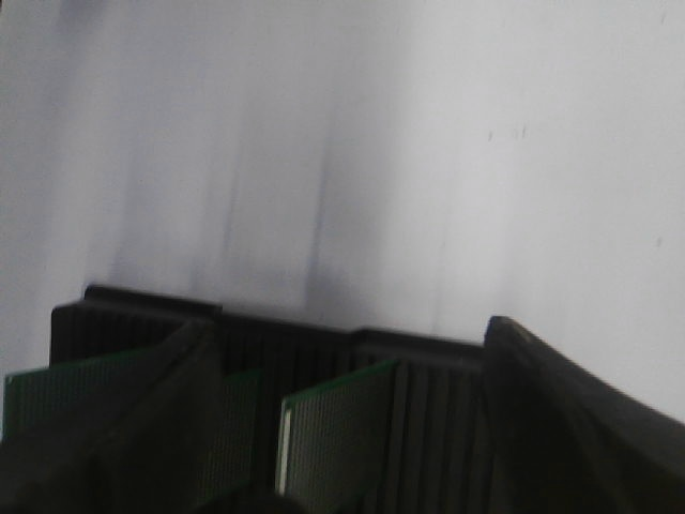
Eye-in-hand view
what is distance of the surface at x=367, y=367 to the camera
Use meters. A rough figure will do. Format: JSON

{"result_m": 0.24}

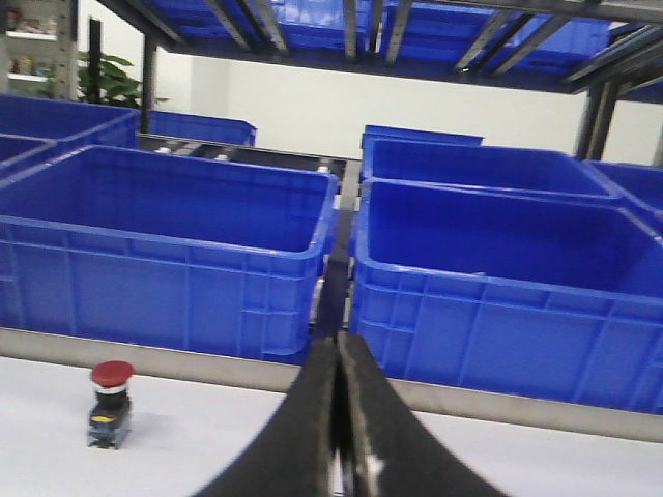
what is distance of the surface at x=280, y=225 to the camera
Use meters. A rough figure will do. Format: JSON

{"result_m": 0.87}

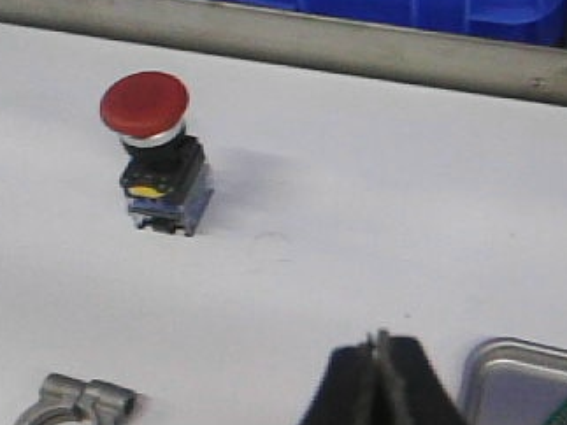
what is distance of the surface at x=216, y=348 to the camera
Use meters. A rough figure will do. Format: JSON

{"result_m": 0.39}

